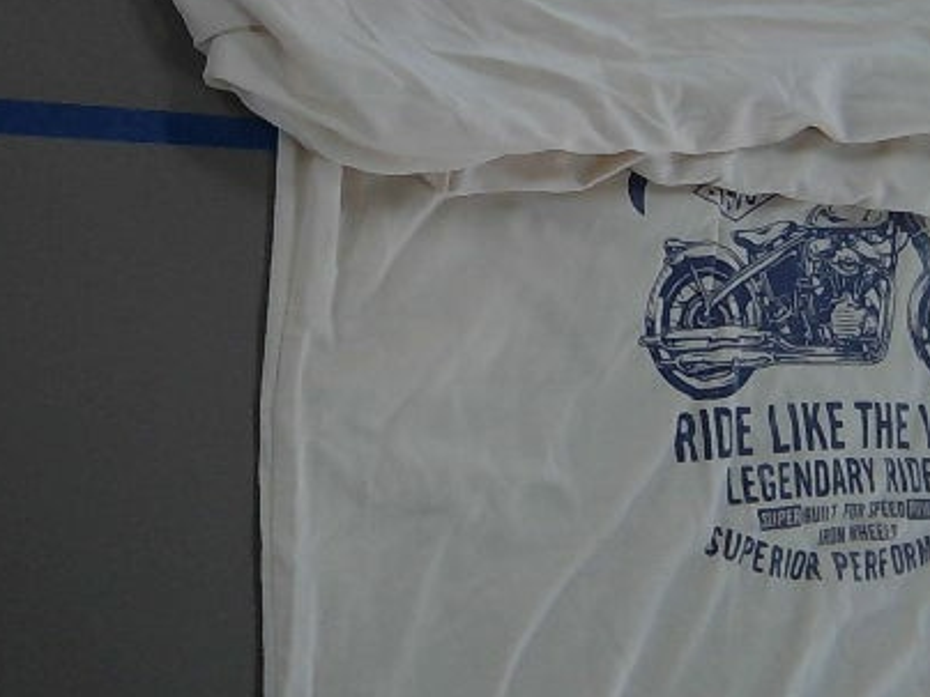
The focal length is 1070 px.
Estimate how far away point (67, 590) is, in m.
0.280
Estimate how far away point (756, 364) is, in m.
0.381
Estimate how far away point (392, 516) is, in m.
0.318
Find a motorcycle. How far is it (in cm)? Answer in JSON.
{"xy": [797, 290], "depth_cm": 39.6}
